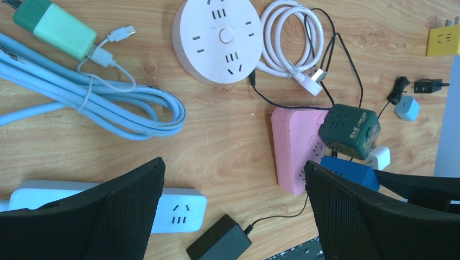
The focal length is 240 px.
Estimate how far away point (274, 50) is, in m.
0.31
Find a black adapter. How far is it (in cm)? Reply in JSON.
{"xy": [224, 242], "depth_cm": 29.1}
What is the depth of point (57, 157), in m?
0.21
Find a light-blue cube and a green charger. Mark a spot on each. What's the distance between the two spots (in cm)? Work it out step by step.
Light-blue cube: at (408, 108), depth ≈ 48.8 cm
Green charger: at (40, 16), depth ≈ 16.3 cm
Offset across the image ≈ 50.3 cm
Depth offset = 48.8 − 16.3 = 32.5 cm
Straight-line distance = √(offset across the image² + depth offset²) = √(50.3² + 32.5²) = 59.9 cm
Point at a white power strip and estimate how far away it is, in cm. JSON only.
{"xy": [181, 208], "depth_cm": 25.7}
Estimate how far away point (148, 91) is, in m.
0.23
